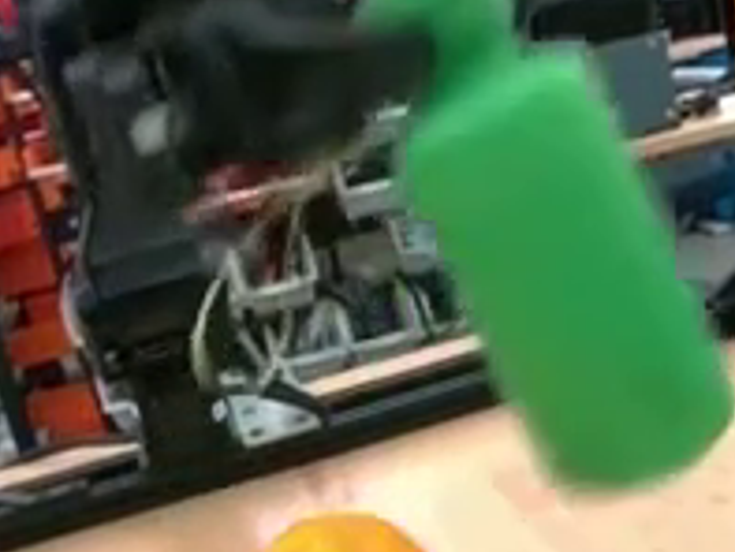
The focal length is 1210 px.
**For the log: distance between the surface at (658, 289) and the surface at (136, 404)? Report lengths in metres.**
approx 0.429 m

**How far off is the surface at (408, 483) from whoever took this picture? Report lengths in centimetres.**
Approximately 67.6 cm.

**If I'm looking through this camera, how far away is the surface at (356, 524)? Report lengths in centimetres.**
Close to 36.6 cm.

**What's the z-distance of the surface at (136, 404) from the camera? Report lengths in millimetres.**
743 mm.

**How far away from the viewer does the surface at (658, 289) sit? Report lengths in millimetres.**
It's 391 mm away.

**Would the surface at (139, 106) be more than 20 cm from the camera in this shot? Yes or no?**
Yes.

